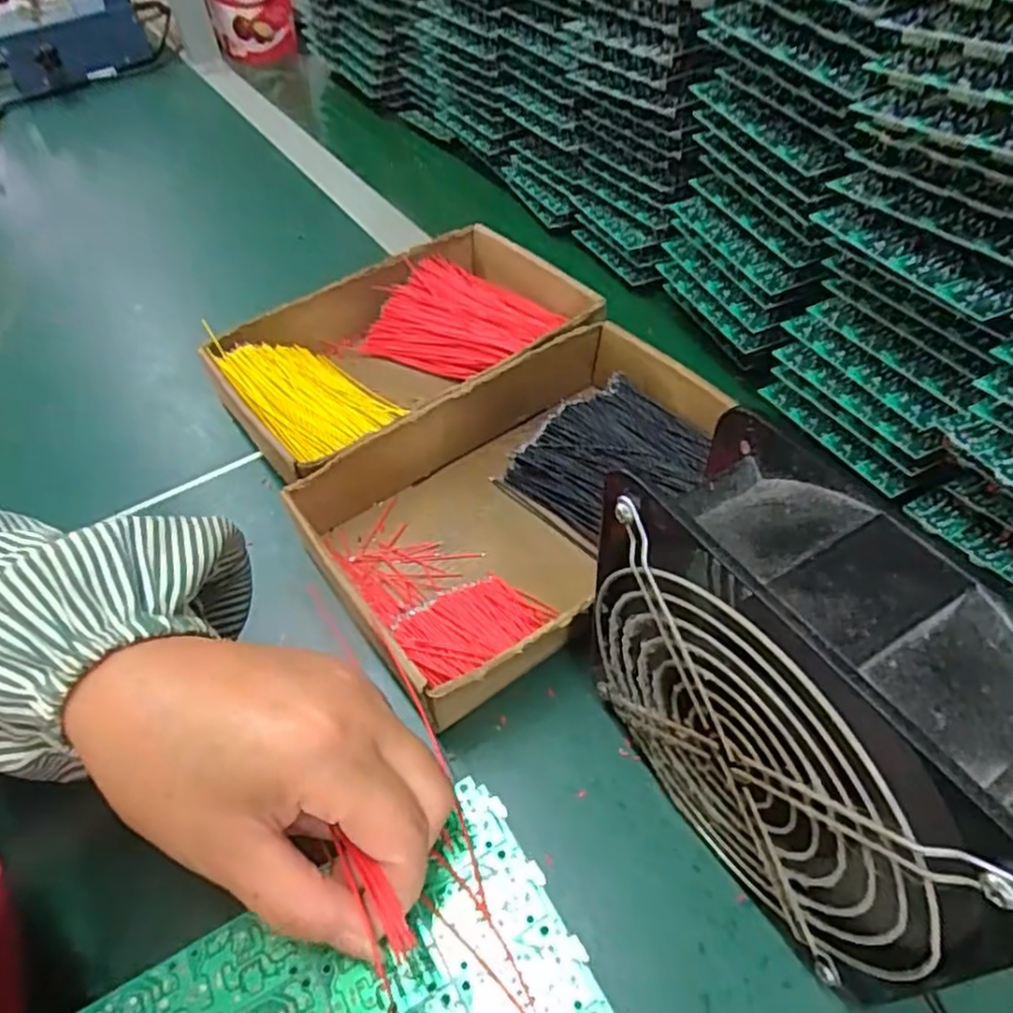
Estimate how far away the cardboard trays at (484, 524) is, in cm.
41.7
